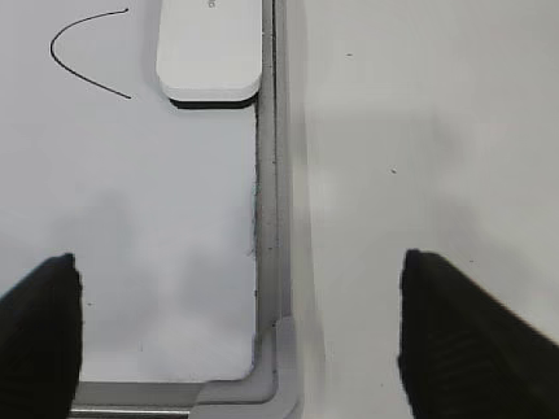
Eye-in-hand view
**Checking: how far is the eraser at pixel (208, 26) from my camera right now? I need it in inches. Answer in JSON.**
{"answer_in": 14.8}

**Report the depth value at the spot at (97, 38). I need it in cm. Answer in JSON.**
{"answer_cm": 40.2}

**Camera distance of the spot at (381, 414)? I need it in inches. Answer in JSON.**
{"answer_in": 11.9}

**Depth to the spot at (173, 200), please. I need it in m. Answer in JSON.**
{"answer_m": 0.343}

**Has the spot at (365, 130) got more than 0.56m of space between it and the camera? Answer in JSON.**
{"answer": false}

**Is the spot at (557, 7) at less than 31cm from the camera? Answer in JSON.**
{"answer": false}

